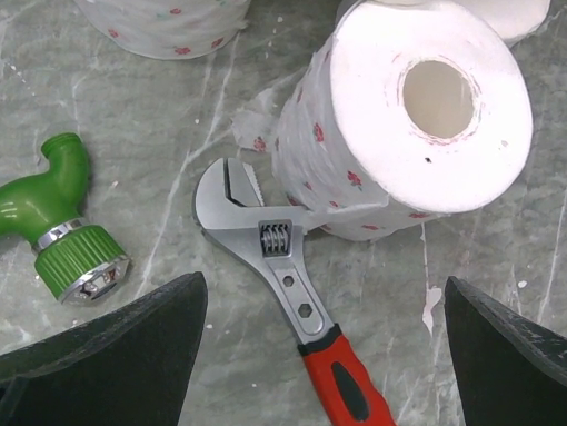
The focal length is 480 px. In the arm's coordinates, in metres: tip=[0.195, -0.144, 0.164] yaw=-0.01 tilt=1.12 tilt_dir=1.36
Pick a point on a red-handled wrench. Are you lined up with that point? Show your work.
Red-handled wrench: pixel (318, 327)
Spot straight below the gripper: (232, 303)
Gap right in the image ≈ 0.051 m
Gap up in the image ≈ -0.013 m
Image right, in the arm's axes = (cos(yaw), sin(yaw)) = (cos(-0.01), sin(-0.01)) = (1.000, -0.010)
Image up, in the arm's axes = (-sin(yaw), cos(yaw)) = (0.010, 1.000)
Move = gap right · image right + gap up · image up = 0.051 · (1.000, -0.010) + (-0.013) · (0.010, 1.000) = (0.051, -0.014) m
New position = tip + move = (0.195, -0.144) + (0.051, -0.014) = (0.246, -0.158) m
Length of the move = √(0.051² + (-0.014)²) = 0.053 m
Lined up (within 0.02 m)? 0.053 ≥ 0.02, so no
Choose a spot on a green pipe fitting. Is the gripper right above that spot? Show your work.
Green pipe fitting: pixel (29, 221)
Spot straight below the gripper: (232, 303)
Gap right in the image ≈ -0.106 m
Gap up in the image ≈ 0.036 m
Image right, in the arm's axes = (cos(yaw), sin(yaw)) = (cos(-0.01), sin(-0.01)) = (1.000, -0.010)
Image up, in the arm's axes = (-sin(yaw), cos(yaw)) = (0.010, 1.000)
Move = gap right · image right + gap up · image up = -0.106 · (1.000, -0.010) + 0.036 · (0.010, 1.000) = (-0.106, 0.037) m
New position = tip + move = (0.195, -0.144) + (-0.106, 0.037) = (0.089, -0.107) m
Length of the move = √((-0.106)² + 0.037²) = 0.112 m
Lined up (within 0.02 m)? 0.112 ≥ 0.02, so no
